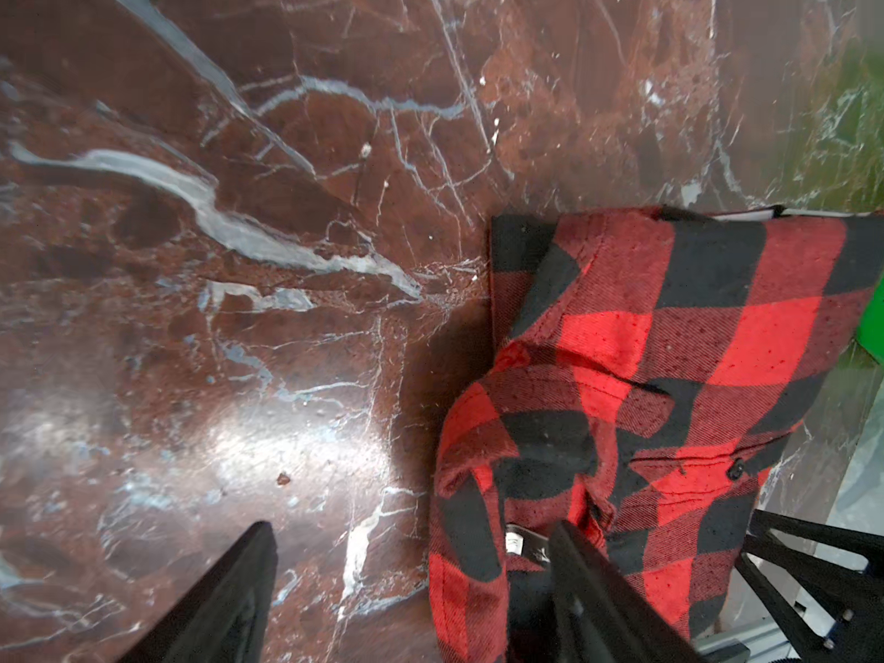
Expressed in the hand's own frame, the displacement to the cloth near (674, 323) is 10.7 centimetres right, 2.3 centimetres up and 7.3 centimetres forward.
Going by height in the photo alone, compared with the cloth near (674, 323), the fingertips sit lower.
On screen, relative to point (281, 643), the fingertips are higher.
